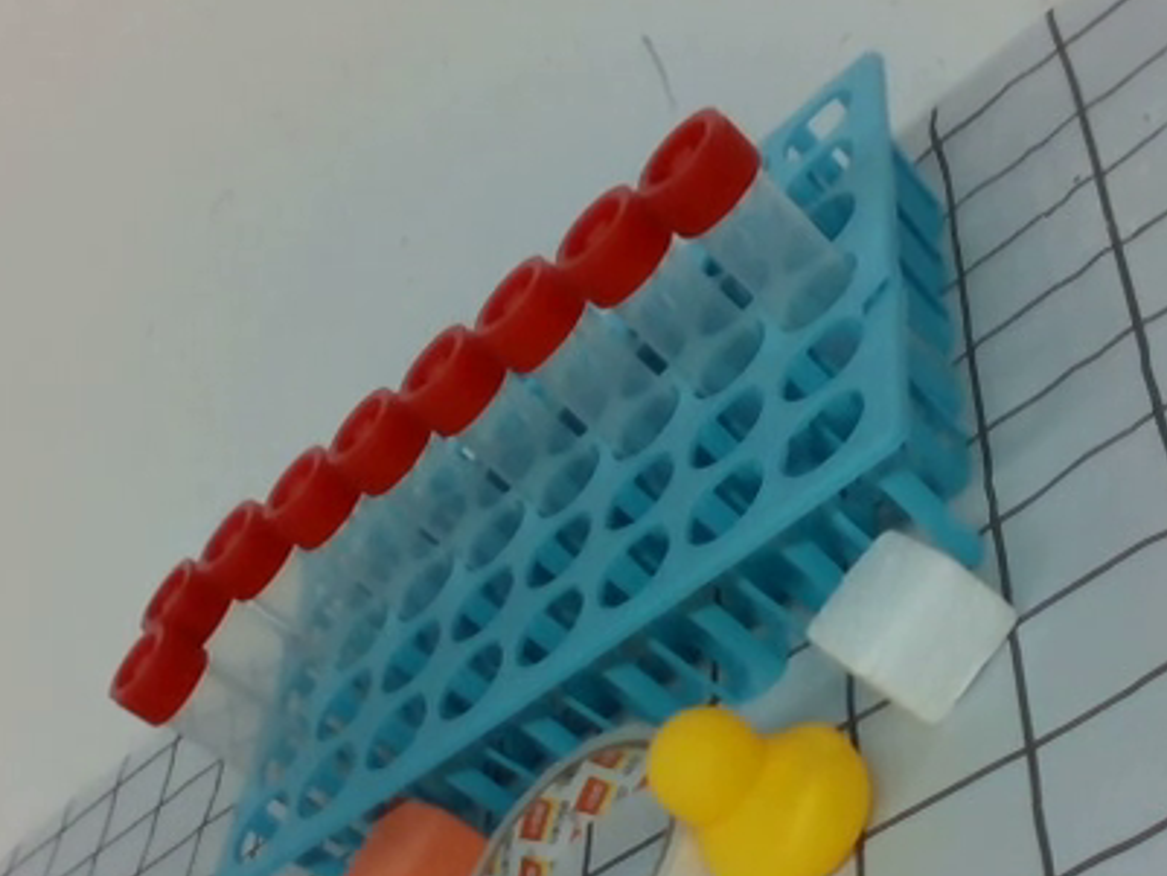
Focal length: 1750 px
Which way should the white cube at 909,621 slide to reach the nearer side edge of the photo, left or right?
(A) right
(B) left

A

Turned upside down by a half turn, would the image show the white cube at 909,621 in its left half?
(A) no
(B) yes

B

